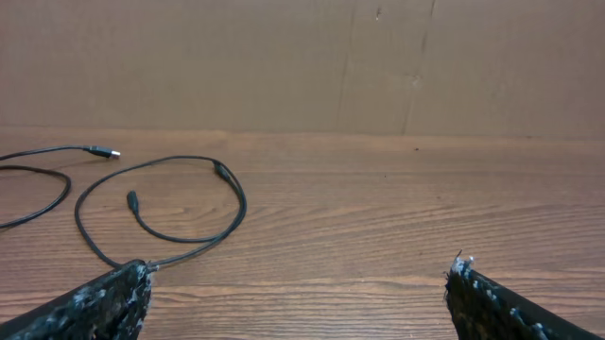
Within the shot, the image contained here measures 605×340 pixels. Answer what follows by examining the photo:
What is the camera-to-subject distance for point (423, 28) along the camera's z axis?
0.56 metres

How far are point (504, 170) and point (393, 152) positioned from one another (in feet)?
0.64

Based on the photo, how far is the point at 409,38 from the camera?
1.864ft

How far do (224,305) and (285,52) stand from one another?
440mm

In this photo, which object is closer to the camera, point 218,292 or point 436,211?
point 218,292

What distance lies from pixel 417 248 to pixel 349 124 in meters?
0.34

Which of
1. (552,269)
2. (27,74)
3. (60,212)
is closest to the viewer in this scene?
(552,269)

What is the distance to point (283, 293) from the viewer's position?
0.29 m

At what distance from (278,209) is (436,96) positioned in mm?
430

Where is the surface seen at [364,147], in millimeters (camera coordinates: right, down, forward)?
(116, -43, 583)

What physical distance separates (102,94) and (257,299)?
0.50m

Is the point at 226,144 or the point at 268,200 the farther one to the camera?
the point at 226,144

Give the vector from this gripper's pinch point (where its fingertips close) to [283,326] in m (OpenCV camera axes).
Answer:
(-0.016, 0.100, 0.166)

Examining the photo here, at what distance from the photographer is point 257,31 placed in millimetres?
535

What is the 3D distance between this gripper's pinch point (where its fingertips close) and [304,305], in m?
0.21

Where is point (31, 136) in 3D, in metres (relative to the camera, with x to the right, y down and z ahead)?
(-0.475, -0.060, 0.531)

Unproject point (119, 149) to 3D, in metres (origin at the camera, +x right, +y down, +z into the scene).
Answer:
(-0.308, -0.035, 0.512)

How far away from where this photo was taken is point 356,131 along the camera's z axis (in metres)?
0.64

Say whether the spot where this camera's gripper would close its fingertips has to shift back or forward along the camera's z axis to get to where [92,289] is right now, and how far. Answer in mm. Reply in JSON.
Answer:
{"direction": "back", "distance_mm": 23}

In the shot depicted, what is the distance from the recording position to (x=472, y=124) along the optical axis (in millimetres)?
665

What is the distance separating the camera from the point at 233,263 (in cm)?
31.8

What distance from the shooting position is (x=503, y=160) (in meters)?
0.58

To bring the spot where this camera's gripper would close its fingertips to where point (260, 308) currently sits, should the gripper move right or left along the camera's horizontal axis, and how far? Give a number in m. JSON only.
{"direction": "left", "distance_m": 0.038}

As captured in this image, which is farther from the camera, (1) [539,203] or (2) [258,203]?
(1) [539,203]

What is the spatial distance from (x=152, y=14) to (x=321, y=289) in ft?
1.66

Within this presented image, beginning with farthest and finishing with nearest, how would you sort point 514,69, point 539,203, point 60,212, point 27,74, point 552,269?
point 514,69, point 27,74, point 539,203, point 60,212, point 552,269

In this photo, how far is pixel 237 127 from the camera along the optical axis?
24.09 inches
